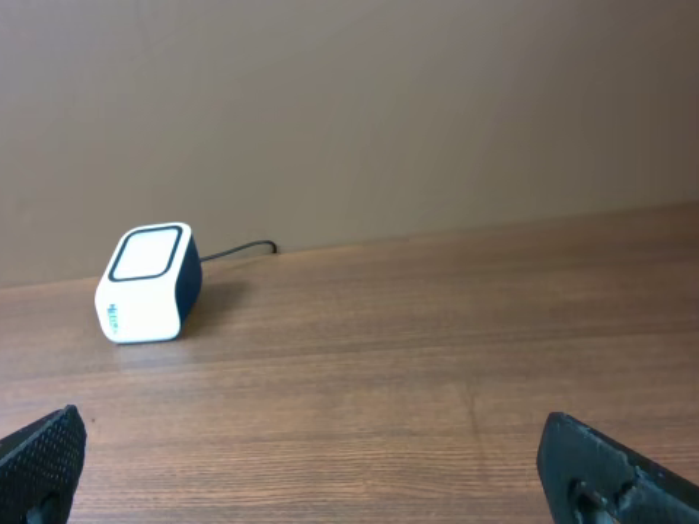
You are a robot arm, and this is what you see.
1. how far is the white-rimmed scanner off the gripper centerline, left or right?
Left: 16.7 cm
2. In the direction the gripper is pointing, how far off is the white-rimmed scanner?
~36.2 cm
